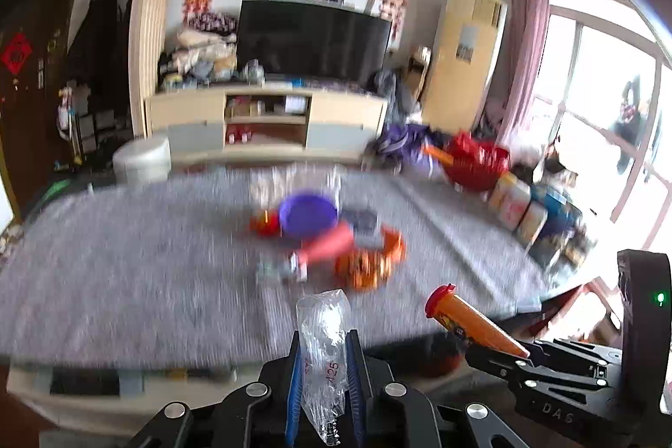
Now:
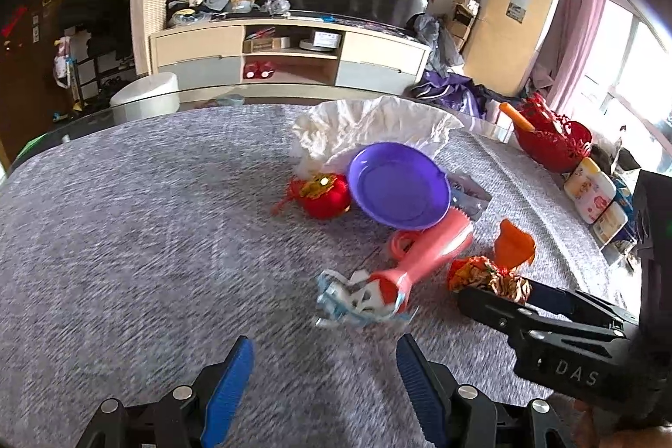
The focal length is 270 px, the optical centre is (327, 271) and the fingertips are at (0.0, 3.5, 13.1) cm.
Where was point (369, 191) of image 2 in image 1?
[291, 220]
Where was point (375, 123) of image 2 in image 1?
[295, 181]
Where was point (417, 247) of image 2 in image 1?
[313, 245]
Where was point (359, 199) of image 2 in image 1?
[285, 224]
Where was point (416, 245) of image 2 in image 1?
[311, 244]
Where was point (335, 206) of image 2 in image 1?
[272, 230]
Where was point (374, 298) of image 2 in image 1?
[286, 266]
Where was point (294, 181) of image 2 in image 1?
[252, 219]
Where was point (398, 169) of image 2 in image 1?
[309, 207]
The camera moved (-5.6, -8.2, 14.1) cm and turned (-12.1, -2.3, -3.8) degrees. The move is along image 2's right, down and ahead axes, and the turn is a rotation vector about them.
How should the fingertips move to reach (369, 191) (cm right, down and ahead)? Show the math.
Same point in image 1: (291, 220)
Lens distortion: small
Without the rotation = (291, 220) rotated by (12.1, 2.3, 3.8) degrees = (306, 156)
Parallax in x = 306 - 369 = -63 px
Pixels from centre = 306 - 327 = -21 px
Depth = (focal length * move right - pixels from centre * move ahead) / parallax = (270 * (-5.6) - (-21) * 14.1) / (-63) = (-1512 - (-296.1)) / (-63) = -1215.9 / (-63) = 19.3 cm
Right of the camera ~ 3.1 cm
Down from the camera ~ -5.9 cm
Offset = (right, down, depth) - fingertips = (3.1, -5.9, 19.3) - (0.0, 3.5, 13.1) = (3.1, -9.4, 6.2) cm
Between the fingers? no
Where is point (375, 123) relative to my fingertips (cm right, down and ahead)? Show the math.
Same point in image 1: (295, 181)
Lens distortion: too large to triangulate
Estimated depth ~ 18.1 cm
Right of the camera ~ 3.7 cm
Down from the camera ~ -11.2 cm
Offset = (right, down, depth) - fingertips = (3.7, -11.2, 18.1) - (0.0, 3.5, 13.1) = (3.7, -14.7, 5.0) cm
Between the fingers? no
